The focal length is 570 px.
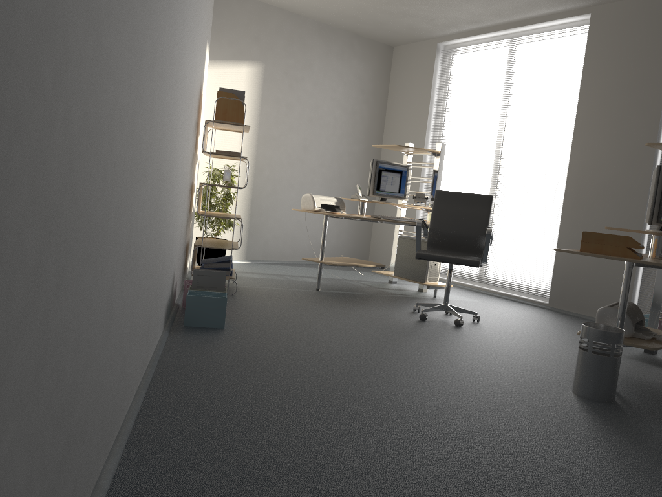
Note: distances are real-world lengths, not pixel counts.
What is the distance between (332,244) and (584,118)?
3396mm

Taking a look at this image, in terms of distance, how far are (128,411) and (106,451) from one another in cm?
38

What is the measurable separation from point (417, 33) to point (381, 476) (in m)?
6.27

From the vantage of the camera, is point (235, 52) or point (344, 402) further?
point (235, 52)

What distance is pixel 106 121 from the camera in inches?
50.8

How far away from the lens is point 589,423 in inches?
102

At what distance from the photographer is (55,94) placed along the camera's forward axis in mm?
901

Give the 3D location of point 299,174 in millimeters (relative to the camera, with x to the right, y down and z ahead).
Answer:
(-390, -922, 7137)

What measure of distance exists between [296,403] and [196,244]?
2.51 metres

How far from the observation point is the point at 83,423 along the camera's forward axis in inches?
52.8

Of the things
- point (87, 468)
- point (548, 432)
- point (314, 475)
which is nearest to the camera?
point (87, 468)

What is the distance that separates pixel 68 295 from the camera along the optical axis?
110 cm

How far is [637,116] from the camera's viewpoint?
5.19 metres

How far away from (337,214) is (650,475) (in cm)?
350

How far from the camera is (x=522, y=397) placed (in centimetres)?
285

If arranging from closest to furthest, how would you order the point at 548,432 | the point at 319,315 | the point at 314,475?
the point at 314,475, the point at 548,432, the point at 319,315

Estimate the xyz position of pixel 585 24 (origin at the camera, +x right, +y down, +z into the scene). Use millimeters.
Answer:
(2555, -2249, 5757)

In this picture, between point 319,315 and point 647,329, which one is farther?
point 319,315

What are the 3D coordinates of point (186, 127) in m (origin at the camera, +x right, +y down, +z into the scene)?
(-0.89, -0.75, 3.54)

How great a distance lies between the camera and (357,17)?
6702 mm

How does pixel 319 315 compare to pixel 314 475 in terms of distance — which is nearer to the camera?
pixel 314 475

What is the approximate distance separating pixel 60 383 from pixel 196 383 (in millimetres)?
1479

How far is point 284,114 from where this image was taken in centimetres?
689
